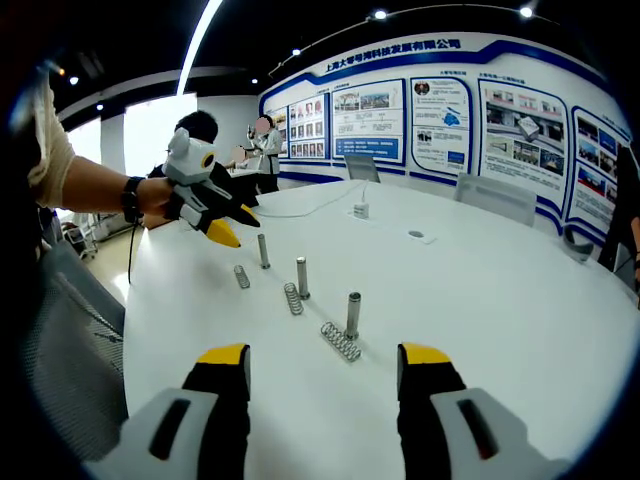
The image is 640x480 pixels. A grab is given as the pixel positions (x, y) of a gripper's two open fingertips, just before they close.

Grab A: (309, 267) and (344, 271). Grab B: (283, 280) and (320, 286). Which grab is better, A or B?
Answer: B

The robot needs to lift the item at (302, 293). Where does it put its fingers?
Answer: [[290, 281], [312, 285]]

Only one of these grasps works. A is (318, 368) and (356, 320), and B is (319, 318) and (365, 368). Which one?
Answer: B

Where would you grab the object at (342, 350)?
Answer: [[323, 319], [359, 369]]

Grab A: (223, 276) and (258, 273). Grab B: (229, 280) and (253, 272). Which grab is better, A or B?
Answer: B

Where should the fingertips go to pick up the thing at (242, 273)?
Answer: [[231, 279], [252, 273]]

